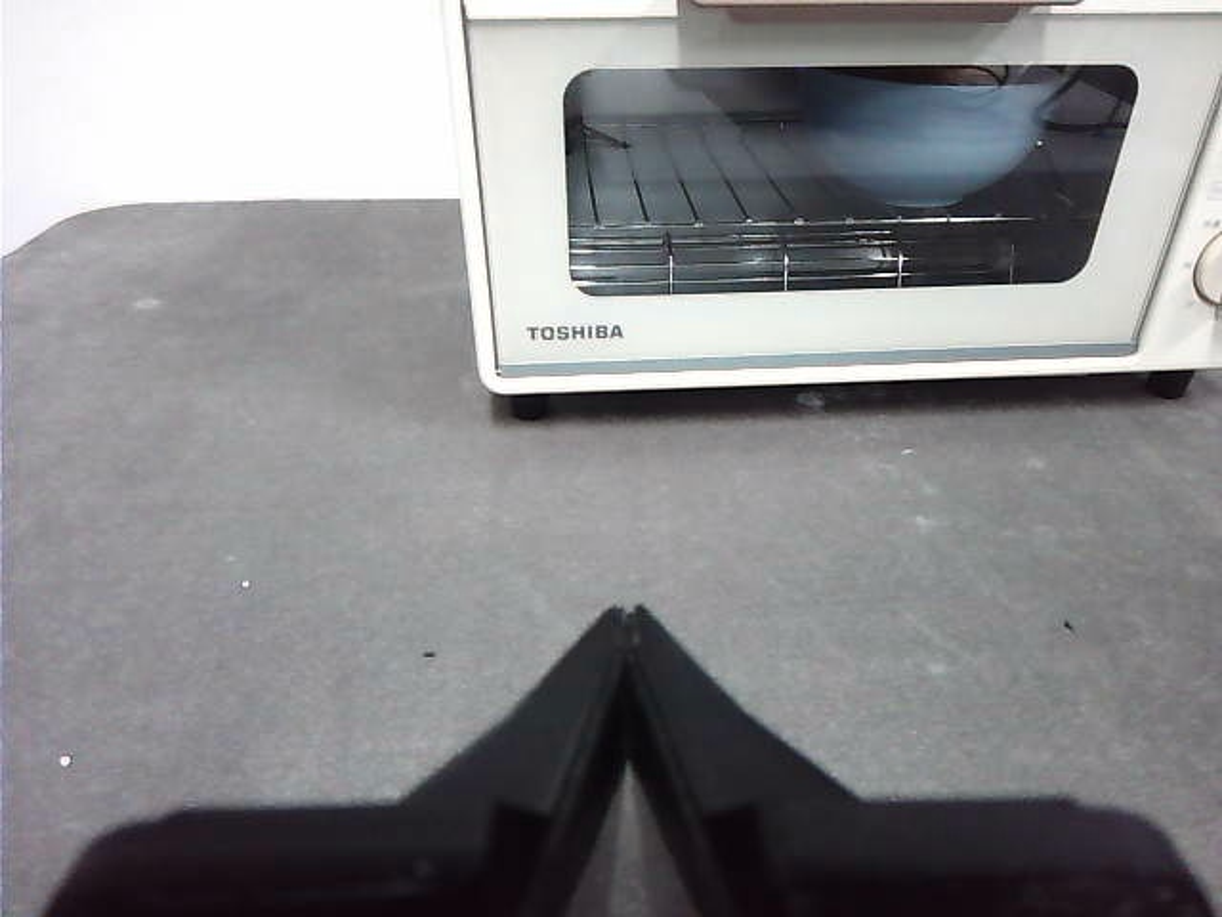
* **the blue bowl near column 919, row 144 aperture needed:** 5 centimeters
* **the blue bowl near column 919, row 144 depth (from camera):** 34 centimeters
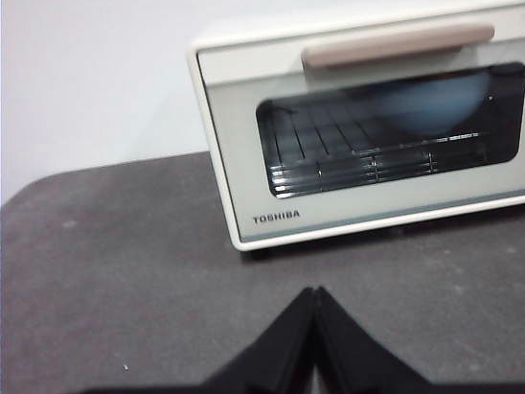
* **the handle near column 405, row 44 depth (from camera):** 31 centimeters
